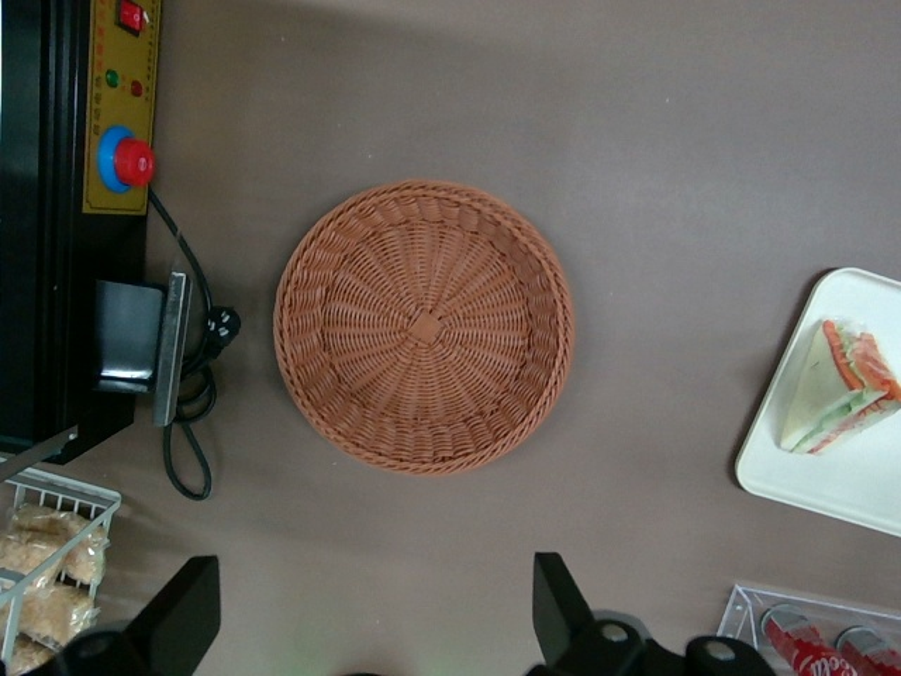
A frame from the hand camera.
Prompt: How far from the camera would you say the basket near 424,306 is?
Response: 56.5 cm

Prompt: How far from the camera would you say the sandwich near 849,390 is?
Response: 50.5 cm

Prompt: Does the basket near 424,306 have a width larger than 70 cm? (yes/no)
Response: No

